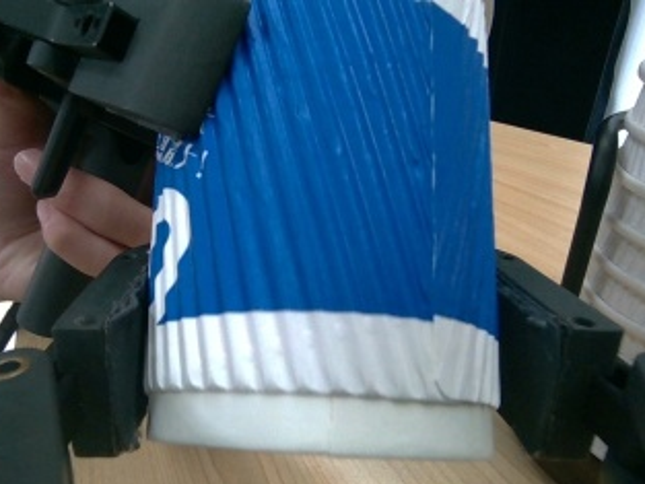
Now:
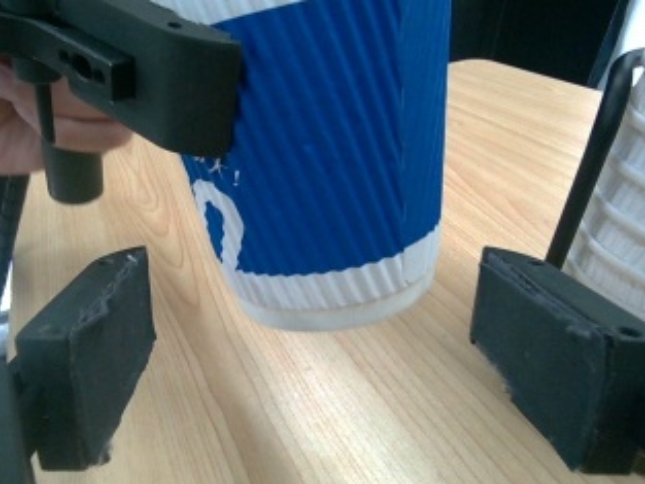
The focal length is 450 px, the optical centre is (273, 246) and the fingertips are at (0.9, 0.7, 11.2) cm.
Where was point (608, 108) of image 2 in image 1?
[597, 171]
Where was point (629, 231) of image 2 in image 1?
[633, 290]
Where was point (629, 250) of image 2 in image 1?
[636, 309]
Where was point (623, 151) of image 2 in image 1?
[618, 210]
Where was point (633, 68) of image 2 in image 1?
[618, 131]
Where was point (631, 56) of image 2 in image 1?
[616, 119]
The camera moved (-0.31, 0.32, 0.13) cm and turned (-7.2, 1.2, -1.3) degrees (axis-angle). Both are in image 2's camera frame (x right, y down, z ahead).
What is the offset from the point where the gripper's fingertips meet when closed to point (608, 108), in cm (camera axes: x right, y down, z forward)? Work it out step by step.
Match in image 1: (597, 171)
Lens distortion: small
Corrected for the turn = (597, 171) rotated by (7.2, -1.2, 1.3) degrees = (594, 120)
Disparity in x = 594 - 608 = -14 px
Pixels from centre = 594 - 273 = 321 px
Depth = (focal length * move right - pixels from centre * move ahead) / disparity = (450 * (-0.31) - 321 * 0.13) / (-14) = (-139.5 - 41.73) / (-14) = -181.23 / (-14) = 12.9 cm
Right of the camera ≈ 9.7 cm
Down from the camera ≈ -4.1 cm
Offset = (right, down, depth) - fingertips = (9.7, -4.1, 12.9) - (0.9, 0.7, 11.2) = (8.8, -4.8, 1.7) cm
Between the fingers? no
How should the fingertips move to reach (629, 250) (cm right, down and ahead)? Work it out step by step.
Match in image 1: (636, 309)
Lens distortion: small
Corrected for the turn = (636, 309) rotated by (7.2, -1.2, 1.3) degrees = (616, 259)
Disparity in x = 616 - 629 = -13 px
Pixels from centre = 616 - 273 = 343 px
Depth = (focal length * move right - pixels from centre * move ahead) / disparity = (450 * (-0.31) - 343 * 0.13) / (-13) = (-139.5 - 44.59) / (-13) = -184.09 / (-13) = 14.2 cm
Right of the camera ≈ 11.4 cm
Down from the camera ≈ 0.1 cm
Offset = (right, down, depth) - fingertips = (11.4, 0.1, 14.2) - (0.9, 0.7, 11.2) = (10.5, -0.6, 3.0) cm
Between the fingers? no
